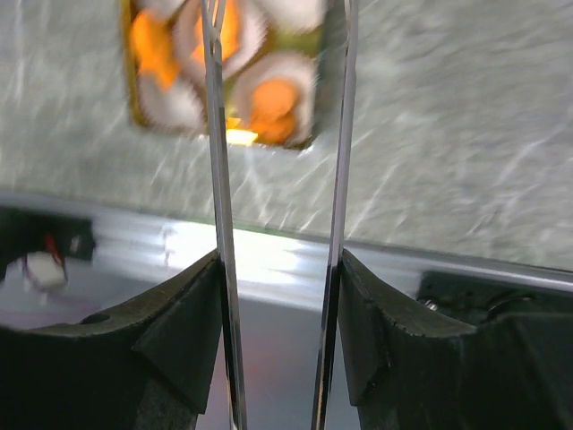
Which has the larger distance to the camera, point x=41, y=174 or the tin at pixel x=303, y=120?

point x=41, y=174

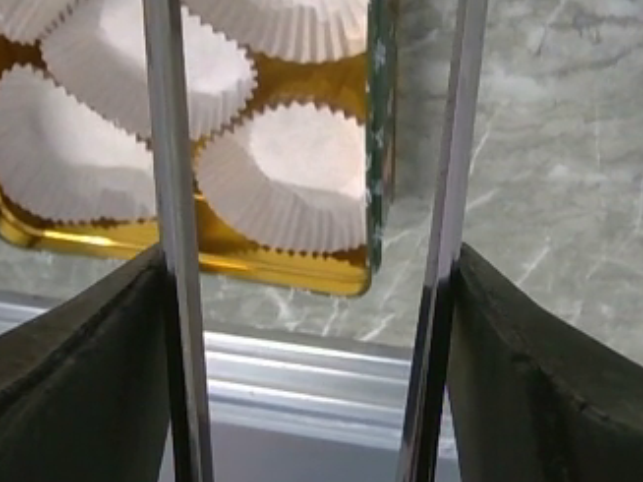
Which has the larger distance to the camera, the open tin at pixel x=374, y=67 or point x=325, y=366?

point x=325, y=366

